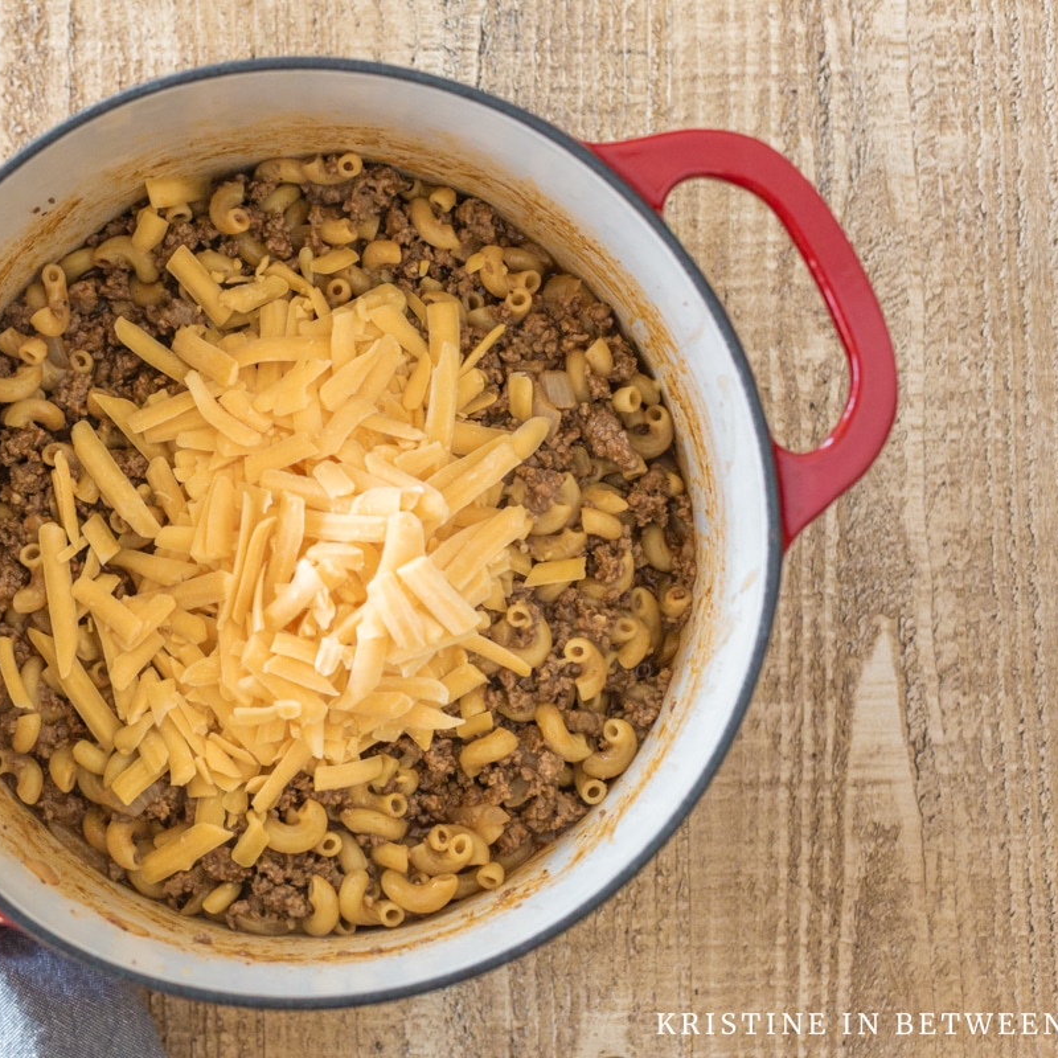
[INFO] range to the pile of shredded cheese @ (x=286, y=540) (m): 0.543
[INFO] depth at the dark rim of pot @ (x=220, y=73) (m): 0.508
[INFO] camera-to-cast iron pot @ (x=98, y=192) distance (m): 0.556
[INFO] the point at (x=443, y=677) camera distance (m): 0.553
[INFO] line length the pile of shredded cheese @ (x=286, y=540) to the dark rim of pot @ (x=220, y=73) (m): 0.132
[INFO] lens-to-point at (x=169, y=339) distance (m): 0.573
